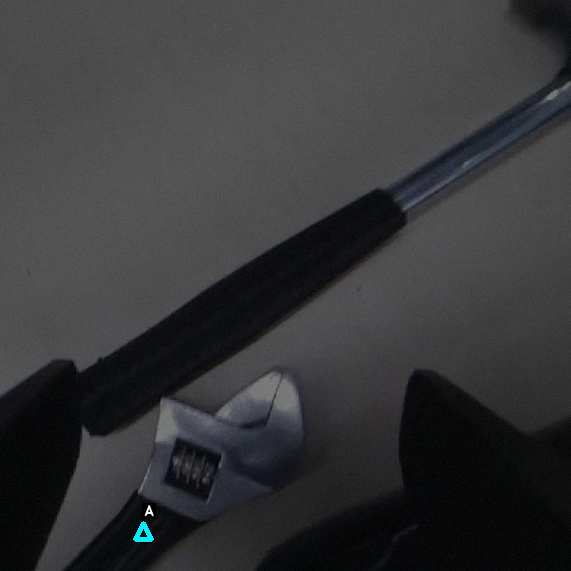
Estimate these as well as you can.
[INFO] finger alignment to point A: 29 mm to the left, 82 mm down
